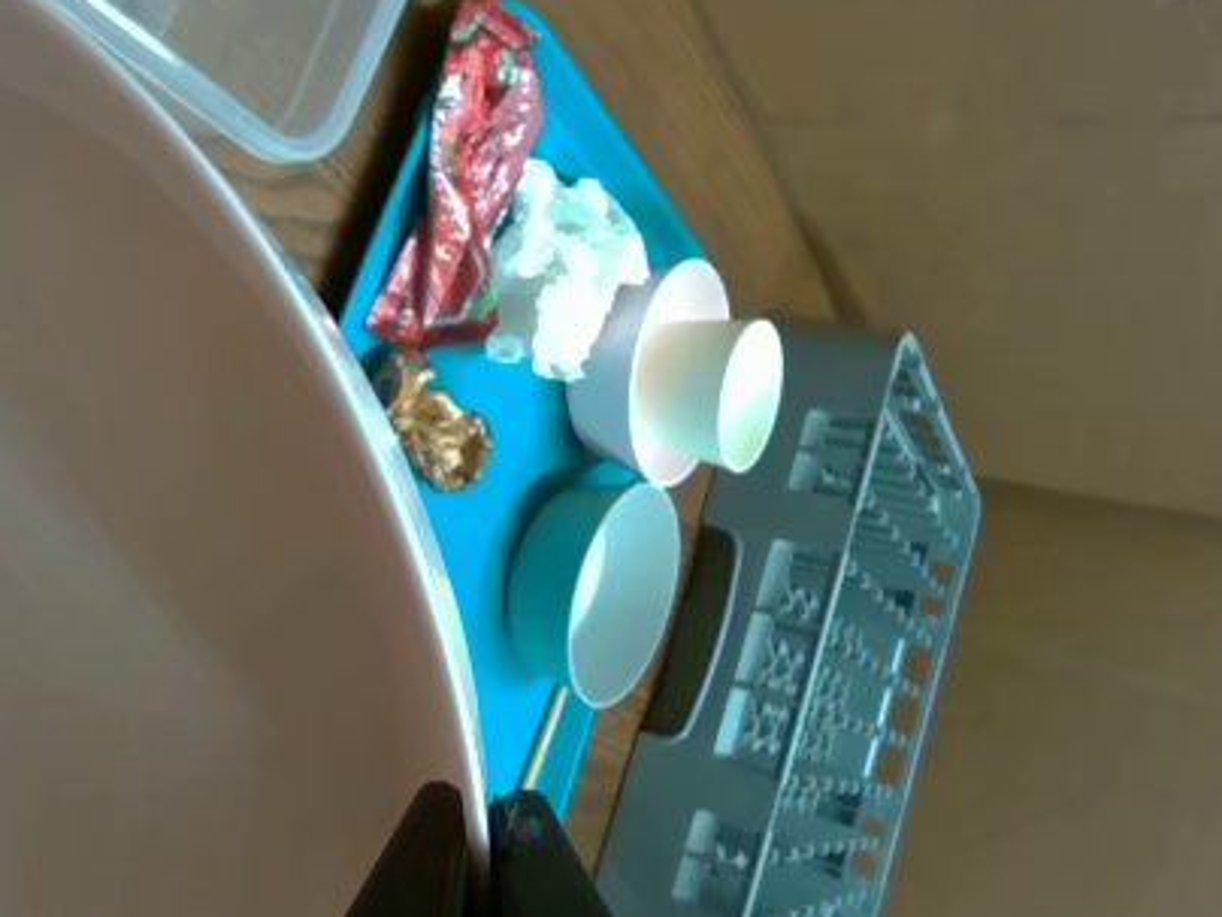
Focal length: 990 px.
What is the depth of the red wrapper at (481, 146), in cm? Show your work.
Real size: about 12.9 cm
Edges: (424, 346), (518, 20)
Apparent size = sqrt((518 - 424)^2 + (346 - 20)^2) = 339 px
Distance = focal length * real size / apparent size = 990 * 12.9 / 339 = 37.7 cm
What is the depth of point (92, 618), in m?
0.124
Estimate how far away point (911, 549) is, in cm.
89.7
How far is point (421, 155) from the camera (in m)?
0.375
